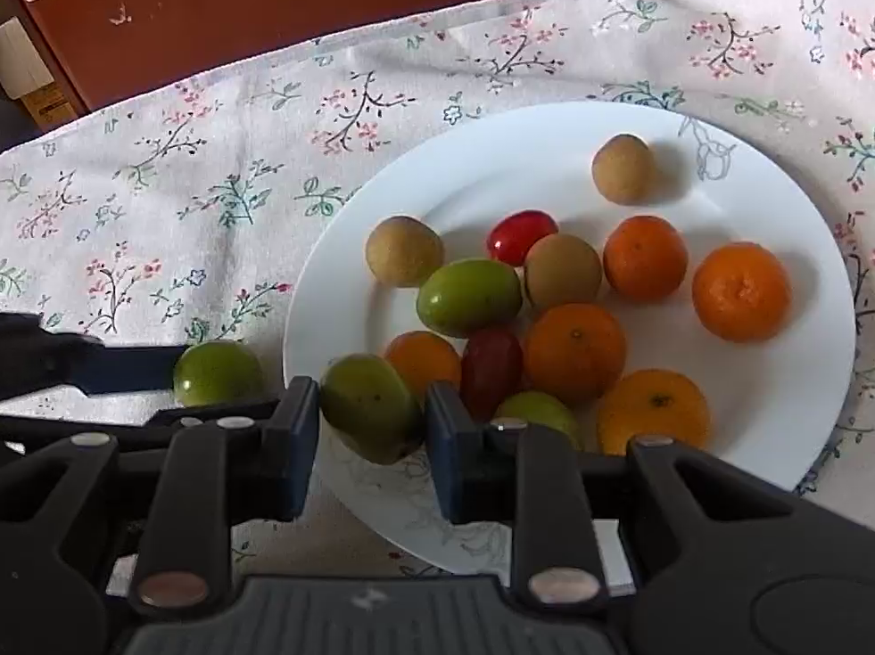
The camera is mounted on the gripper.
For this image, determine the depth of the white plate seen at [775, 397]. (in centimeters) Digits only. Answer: 17.5
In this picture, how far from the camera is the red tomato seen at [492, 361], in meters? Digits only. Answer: 0.204
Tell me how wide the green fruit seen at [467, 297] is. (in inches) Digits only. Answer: 0.9
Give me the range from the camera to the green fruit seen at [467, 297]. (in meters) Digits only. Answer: 0.218
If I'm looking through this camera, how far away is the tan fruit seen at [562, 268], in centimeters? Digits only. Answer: 21.5
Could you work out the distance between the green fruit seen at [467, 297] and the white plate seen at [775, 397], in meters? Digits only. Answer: 0.108
